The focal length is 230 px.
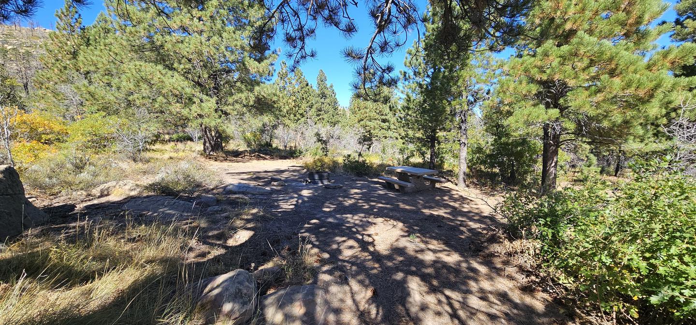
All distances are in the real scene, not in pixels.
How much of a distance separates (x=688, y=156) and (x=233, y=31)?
1459 centimetres

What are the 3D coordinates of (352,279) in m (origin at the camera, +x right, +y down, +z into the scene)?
(0.04, 1.24, 2.43)

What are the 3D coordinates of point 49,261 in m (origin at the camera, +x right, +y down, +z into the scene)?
(-2.40, 0.80, 1.84)

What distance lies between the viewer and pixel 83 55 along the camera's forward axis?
13.8 metres

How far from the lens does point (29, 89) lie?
29.3 m

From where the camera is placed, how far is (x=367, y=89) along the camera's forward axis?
10.5 feet

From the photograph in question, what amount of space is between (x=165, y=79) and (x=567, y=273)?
43.8 ft

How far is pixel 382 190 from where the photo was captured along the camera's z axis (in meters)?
6.88

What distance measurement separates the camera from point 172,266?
222cm

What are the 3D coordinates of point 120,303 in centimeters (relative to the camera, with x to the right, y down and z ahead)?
(-156, 97, 157)

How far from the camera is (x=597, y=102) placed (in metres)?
4.12

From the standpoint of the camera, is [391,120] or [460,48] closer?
[460,48]

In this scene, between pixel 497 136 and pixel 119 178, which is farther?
pixel 497 136

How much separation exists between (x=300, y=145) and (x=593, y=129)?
59.0 feet

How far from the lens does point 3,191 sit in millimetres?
2646

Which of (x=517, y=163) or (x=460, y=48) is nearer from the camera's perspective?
(x=460, y=48)

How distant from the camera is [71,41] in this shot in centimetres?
1564

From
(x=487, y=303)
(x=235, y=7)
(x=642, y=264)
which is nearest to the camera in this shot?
(x=642, y=264)

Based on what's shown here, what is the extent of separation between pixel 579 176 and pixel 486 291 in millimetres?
11356

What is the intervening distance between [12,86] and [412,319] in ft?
108

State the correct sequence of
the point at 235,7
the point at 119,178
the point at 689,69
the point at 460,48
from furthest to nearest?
1. the point at 235,7
2. the point at 689,69
3. the point at 119,178
4. the point at 460,48

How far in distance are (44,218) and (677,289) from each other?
6.02m

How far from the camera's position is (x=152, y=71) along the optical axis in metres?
9.84
